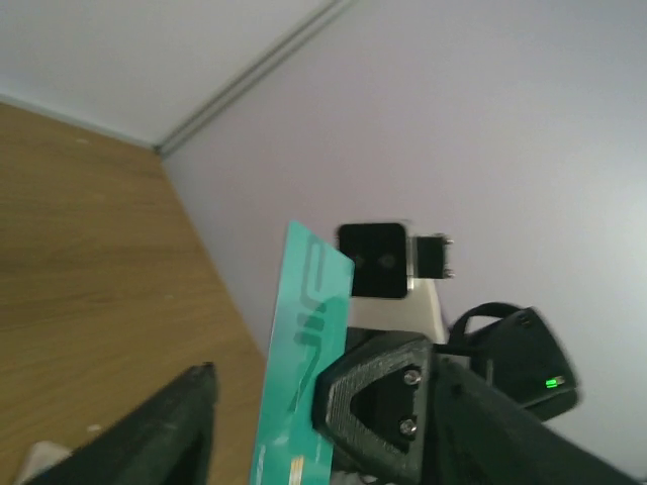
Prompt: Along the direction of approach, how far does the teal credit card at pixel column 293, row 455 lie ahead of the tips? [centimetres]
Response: About 0.6 centimetres

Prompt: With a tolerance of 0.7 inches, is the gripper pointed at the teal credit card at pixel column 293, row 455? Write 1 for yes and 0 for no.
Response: 0

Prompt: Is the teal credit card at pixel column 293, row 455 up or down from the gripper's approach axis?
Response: Down

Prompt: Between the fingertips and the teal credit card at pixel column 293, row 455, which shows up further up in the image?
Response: The fingertips

